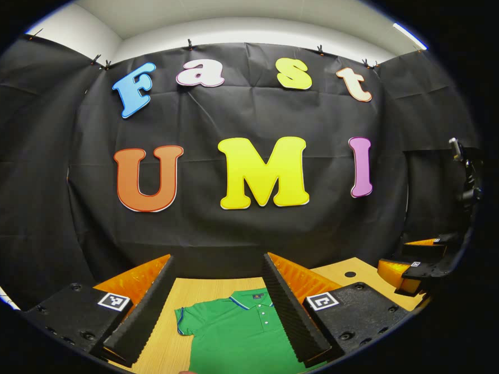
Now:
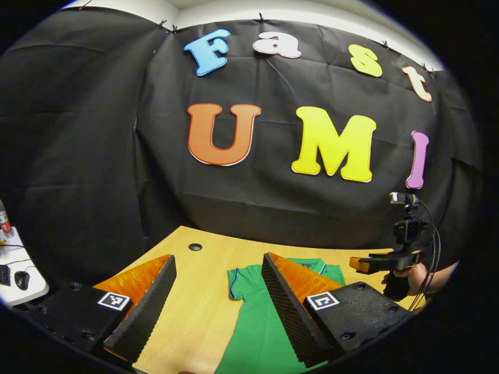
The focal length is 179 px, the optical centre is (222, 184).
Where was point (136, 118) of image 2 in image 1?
[68, 168]
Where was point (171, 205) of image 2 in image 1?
[113, 252]
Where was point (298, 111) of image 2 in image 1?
[220, 145]
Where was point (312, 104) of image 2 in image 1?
[234, 135]
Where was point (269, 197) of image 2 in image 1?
[203, 236]
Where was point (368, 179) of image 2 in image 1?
[305, 201]
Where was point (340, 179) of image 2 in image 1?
[274, 207]
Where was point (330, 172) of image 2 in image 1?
[261, 203]
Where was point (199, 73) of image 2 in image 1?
[124, 115]
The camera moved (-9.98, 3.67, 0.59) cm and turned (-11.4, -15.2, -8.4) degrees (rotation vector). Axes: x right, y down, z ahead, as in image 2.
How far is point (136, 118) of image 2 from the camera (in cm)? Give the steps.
Match in image 1: (68, 168)
Lens distortion: too large to triangulate
Estimated depth ≈ 73.0 cm
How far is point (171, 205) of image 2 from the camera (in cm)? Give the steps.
Match in image 1: (113, 252)
Lens distortion: too large to triangulate
Estimated depth ≈ 79.8 cm
